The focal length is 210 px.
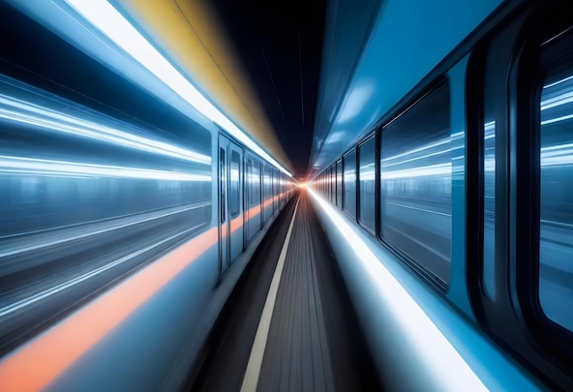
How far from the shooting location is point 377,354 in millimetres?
1526

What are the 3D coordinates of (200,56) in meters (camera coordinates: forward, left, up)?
(1.79, 0.72, 1.18)

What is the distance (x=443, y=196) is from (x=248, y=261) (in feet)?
10.0

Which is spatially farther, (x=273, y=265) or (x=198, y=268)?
(x=273, y=265)

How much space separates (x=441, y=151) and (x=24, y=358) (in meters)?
1.90

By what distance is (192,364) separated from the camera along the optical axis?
1.58m

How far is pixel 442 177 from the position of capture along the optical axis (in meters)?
1.19

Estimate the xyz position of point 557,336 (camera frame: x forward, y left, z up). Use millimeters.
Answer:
(576, -731, -378)

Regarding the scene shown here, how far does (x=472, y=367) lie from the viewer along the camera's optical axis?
76 cm

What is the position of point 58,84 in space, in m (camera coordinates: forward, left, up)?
(0.77, 0.82, 0.40)

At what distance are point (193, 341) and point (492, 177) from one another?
7.22ft

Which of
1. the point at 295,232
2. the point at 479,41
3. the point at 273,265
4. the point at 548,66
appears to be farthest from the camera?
the point at 295,232

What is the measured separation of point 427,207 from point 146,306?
184cm

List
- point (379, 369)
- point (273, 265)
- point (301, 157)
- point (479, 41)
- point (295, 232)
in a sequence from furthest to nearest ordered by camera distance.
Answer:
point (301, 157), point (295, 232), point (273, 265), point (379, 369), point (479, 41)

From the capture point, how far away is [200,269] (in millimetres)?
2056

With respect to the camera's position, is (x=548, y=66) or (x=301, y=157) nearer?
(x=548, y=66)

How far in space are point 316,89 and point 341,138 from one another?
124cm

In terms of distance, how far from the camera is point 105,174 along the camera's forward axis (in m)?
0.98

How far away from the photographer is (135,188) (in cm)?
119

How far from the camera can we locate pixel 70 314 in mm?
805

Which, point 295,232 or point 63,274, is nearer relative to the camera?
point 63,274

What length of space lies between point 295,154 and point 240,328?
248 inches

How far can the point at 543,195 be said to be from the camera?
0.62 m
